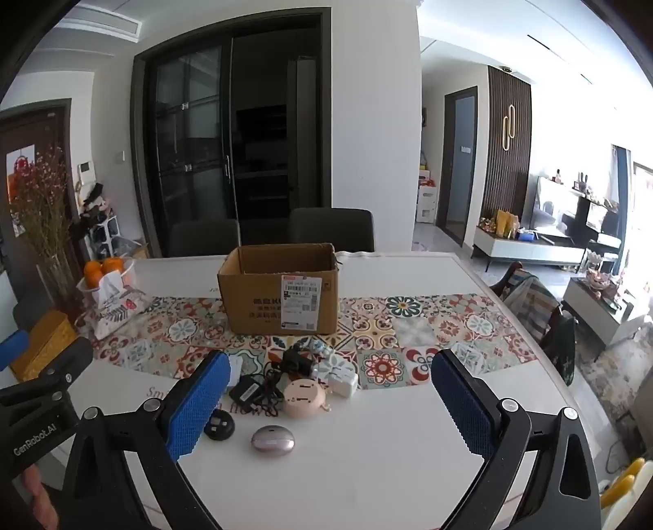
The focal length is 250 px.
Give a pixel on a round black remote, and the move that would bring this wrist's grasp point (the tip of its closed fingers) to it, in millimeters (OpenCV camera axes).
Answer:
(220, 424), offset (-169, 183, 184)

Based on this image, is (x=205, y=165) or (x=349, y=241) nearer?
(x=349, y=241)

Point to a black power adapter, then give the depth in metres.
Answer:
(245, 392), 0.368 metres

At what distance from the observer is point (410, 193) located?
1.62 meters

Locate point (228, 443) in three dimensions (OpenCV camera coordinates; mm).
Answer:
(-158, 253, 309)

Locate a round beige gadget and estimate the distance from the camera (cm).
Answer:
(304, 397), 35.9 cm

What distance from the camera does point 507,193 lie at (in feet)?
7.51

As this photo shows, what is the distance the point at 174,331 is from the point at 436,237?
3.43 meters

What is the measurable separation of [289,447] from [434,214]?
13.399 ft

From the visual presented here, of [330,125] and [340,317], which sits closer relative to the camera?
[340,317]

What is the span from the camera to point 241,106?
146.5 centimetres

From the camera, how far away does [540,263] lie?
7.633 feet

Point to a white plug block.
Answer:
[343, 381]

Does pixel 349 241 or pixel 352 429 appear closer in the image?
pixel 352 429

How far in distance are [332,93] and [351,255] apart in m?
1.16

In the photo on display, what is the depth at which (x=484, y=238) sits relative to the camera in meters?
2.36

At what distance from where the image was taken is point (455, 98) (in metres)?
2.60

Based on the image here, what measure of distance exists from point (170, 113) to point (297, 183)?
1.23m

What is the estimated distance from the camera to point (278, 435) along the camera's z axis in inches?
12.05

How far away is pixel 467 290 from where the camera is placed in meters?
0.69

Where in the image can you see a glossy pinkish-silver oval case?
(273, 440)

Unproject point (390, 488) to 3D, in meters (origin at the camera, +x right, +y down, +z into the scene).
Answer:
(0.083, 0.286, 0.250)
